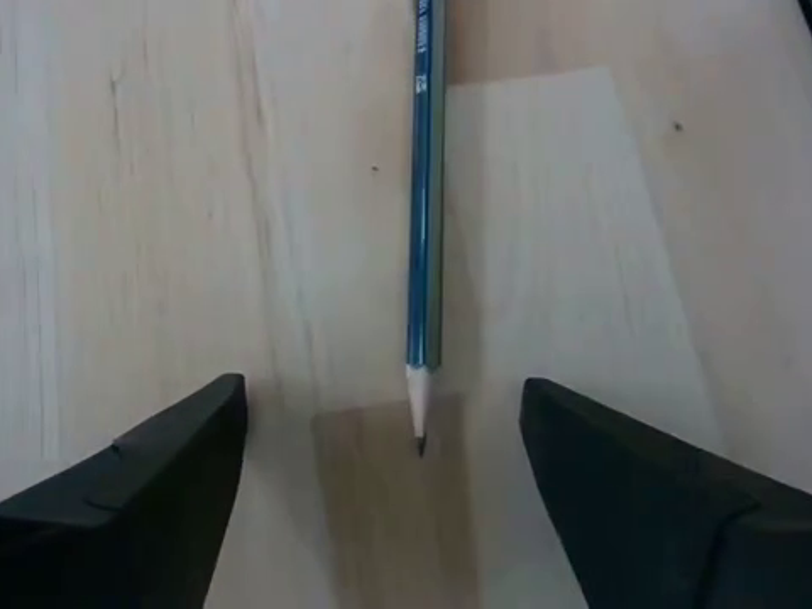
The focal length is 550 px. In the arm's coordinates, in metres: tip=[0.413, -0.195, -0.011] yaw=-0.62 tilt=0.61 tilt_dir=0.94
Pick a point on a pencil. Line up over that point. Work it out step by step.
Pencil: pixel (430, 87)
Spot straight below the gripper: (394, 407)
Gap right in the picture ≈ 0.010 m
Gap up in the picture ≈ 0.072 m
Picture right, in the arm's axes = (cos(yaw), sin(yaw)) = (cos(-0.62), sin(-0.62)) = (0.814, -0.581)
Picture up, in the arm's axes = (-sin(yaw), cos(yaw)) = (0.581, 0.814)
Move = gap right * picture right + gap up * picture up = 0.010 * (0.814, -0.581) + 0.072 * (0.581, 0.814) = (0.050, 0.053) m
Goal = tip + move = (0.413, -0.195) + (0.050, 0.053) = (0.463, -0.142) m
Distance to move = sqrt(0.050^2 + 0.053^2) = 0.073 m
Lined up already (within 0.02 m)? 0.073 >= 0.02, so no
